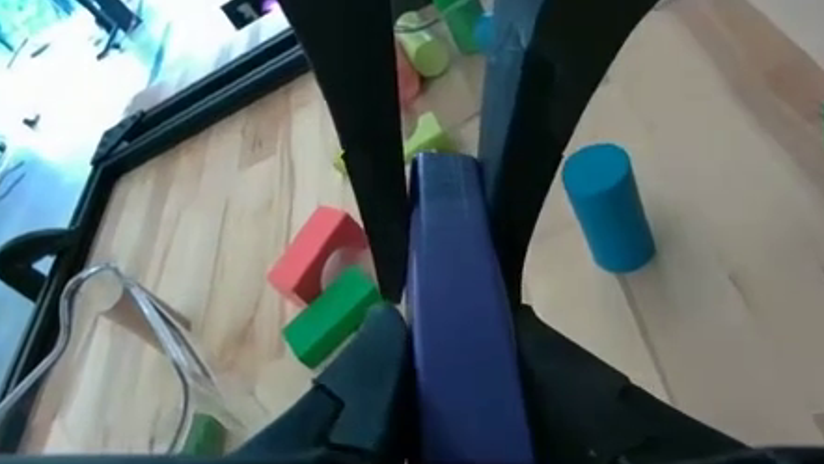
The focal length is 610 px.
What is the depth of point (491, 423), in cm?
7.6
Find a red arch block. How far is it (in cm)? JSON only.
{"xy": [330, 233], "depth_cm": 37.5}
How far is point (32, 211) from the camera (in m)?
3.122
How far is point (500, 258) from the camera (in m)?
0.118
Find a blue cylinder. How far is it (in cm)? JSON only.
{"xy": [599, 172], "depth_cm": 25.7}
